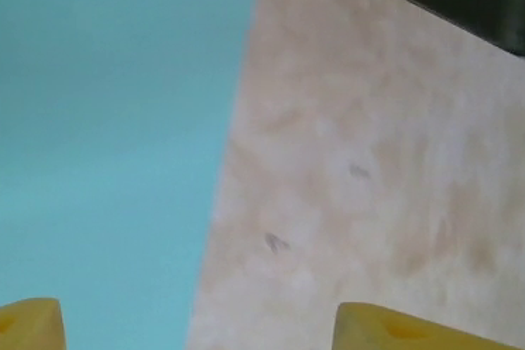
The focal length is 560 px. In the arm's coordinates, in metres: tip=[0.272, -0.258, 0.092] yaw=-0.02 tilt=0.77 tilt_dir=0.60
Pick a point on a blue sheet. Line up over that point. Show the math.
Blue sheet: pixel (68, 154)
Where the gripper would land: (25, 236)
Error right in the picture ≈ 0.014 m
Error up in the picture ≈ 0.022 m
Picture right, in the arm's axes = (cos(yaw), sin(yaw)) = (cos(-0.02), sin(-0.02)) = (1.000, -0.020)
Picture up, in the arm's axes = (-sin(yaw), cos(yaw)) = (0.020, 1.000)
Move = error right · picture right + error up · picture up = 0.014 · (1.000, -0.020) + 0.022 · (0.020, 1.000) = (0.014, 0.022) m
Goal = tip + move = (0.272, -0.258) + (0.014, 0.022) = (0.286, -0.236) m
Distance to move = √(0.014² + 0.022²) = 0.026 m
Lined up already (within 0.02 m)? 0.026 ≥ 0.02, so no
